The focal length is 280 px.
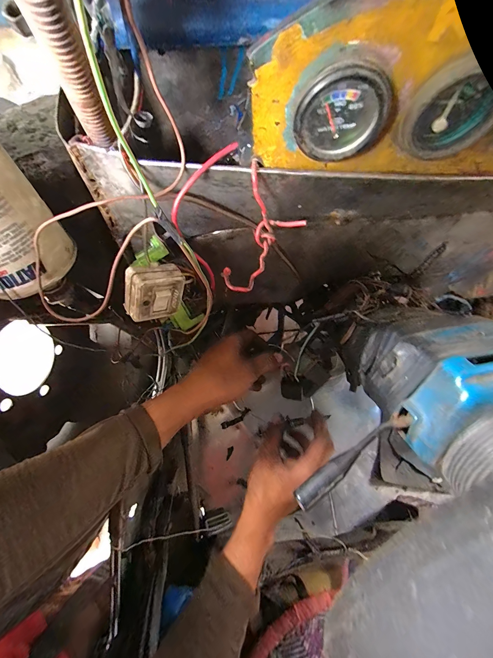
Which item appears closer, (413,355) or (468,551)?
(468,551)

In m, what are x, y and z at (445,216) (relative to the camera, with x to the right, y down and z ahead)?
(0.228, -0.129, 0.319)

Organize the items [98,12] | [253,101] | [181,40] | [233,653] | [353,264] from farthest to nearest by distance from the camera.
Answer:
[353,264] > [233,653] > [181,40] > [253,101] > [98,12]

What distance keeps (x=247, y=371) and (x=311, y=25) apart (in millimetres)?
272

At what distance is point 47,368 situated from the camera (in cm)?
55.4

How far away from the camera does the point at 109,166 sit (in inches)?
8.61

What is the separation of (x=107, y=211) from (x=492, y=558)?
0.34 m

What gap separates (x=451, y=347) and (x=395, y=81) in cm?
19.1

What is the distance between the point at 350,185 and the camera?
224 millimetres

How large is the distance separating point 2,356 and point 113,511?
1.108 ft

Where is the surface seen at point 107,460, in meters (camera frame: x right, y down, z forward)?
(-0.122, 0.115, 0.243)

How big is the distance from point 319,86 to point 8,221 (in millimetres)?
221

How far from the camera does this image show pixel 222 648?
10.48 inches

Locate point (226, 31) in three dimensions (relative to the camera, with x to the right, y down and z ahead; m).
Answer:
(-0.014, -0.206, 0.192)

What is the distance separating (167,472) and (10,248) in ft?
2.09

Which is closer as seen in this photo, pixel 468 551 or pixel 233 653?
pixel 468 551

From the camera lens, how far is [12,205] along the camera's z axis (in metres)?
0.20

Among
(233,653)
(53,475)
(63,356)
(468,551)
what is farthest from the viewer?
(63,356)

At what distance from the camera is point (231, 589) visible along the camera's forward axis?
292mm

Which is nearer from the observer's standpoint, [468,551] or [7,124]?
[468,551]

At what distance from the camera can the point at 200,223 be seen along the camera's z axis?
0.939 feet

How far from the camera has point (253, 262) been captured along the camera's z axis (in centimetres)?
38.5

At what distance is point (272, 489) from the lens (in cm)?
32.8
